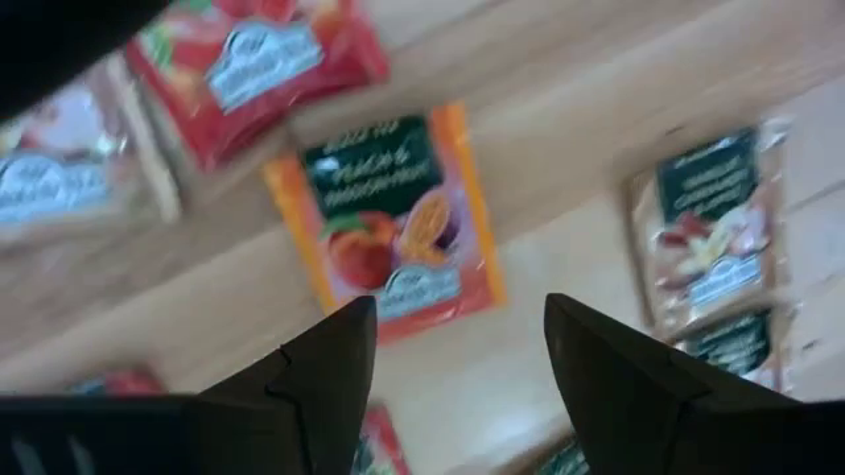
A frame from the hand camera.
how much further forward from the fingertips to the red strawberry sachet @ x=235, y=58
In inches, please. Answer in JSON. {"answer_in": 1.4}
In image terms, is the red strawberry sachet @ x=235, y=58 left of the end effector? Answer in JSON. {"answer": true}
